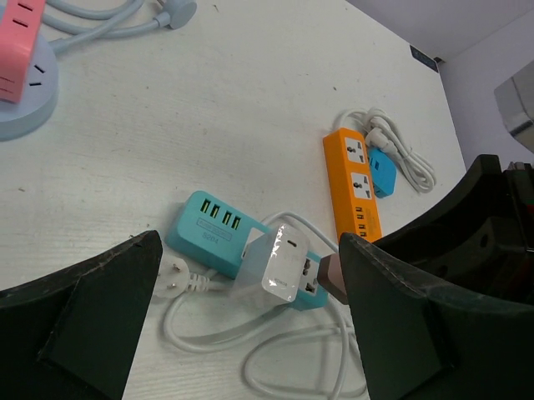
Does shifting the gripper leftward increase its distance from the white charger block near (268, 279)? Answer yes or no.
yes
The teal power strip near (210, 232) is the destination. Which way should the orange power strip near (345, 152) be pushed: left or right?
left
Which way in the image, up or down, should the robot move the orange power strip near (345, 152) to put it at the teal power strip near (210, 232)?
down
hey, quick one: if someone slid the teal power strip near (210, 232) over to the orange power strip near (345, 152), would it be getting closer to the camera or farther from it?
farther
With respect to the picture, does the orange power strip near (345, 152) head down or up to reach the white charger block near (268, 279)?
down
